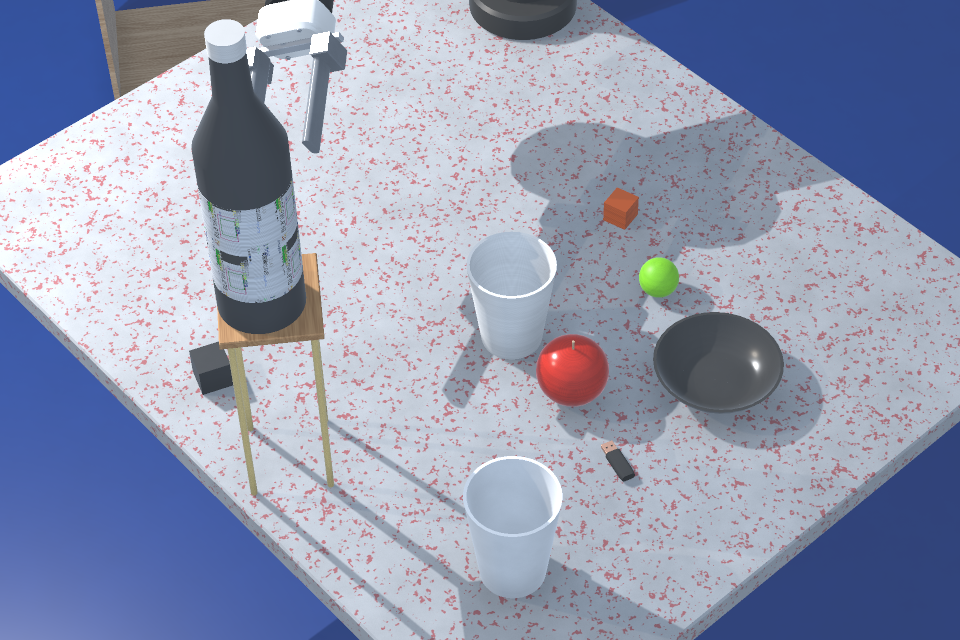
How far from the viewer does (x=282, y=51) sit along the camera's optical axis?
1969 mm

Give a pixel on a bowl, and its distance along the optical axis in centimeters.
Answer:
(718,362), 201.5 centimeters

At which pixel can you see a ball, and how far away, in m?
[659,277], 2.047 m

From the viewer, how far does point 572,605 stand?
1841mm

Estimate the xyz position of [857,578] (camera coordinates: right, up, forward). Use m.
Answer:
(0.472, -0.323, 2.613)

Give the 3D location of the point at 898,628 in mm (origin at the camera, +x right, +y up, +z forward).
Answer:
(514, -379, 2565)

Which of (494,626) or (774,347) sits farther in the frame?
(774,347)

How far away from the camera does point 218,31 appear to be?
155.4cm

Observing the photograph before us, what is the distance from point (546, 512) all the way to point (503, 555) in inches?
2.65

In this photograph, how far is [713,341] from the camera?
79.76 inches

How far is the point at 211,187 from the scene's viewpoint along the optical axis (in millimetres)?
1632

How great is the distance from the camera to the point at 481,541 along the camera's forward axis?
1.782 metres

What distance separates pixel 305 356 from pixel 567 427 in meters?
0.268

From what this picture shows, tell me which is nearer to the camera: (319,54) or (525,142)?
(319,54)

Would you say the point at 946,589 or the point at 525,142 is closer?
the point at 525,142

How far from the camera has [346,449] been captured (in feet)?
6.422

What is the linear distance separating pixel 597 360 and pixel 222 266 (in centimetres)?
41.3

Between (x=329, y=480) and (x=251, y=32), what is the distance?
642 millimetres

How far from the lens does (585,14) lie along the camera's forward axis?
2355mm
